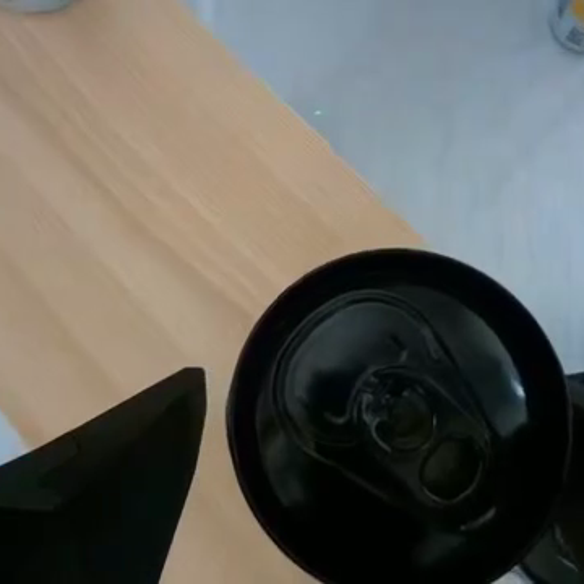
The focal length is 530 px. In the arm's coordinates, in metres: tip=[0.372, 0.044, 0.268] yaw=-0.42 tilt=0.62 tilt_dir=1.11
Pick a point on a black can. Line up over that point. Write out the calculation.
Black can: at (398, 417)
Where the gripper would land: (356, 389)
Gap right in the picture ≈ 0.004 m
Gap up in the picture ≈ -0.007 m
Picture right, in the arm's axes = (cos(yaw), sin(yaw)) = (cos(-0.42), sin(-0.42)) = (0.913, -0.408)
Picture up, in the arm's axes = (-sin(yaw), cos(yaw)) = (0.408, 0.913)
Move = gap right × picture right + gap up × picture up = 0.004 × (0.913, -0.408) + (-0.007) × (0.408, 0.913) = (0.001, -0.008) m
Target = tip + move = (0.372, 0.044) + (0.001, -0.008) = (0.373, 0.036) m
Distance to move = √(0.001² + (-0.008)²) = 0.008 m
Already lined up (within 0.02 m)? 0.008 < 0.02, so yes
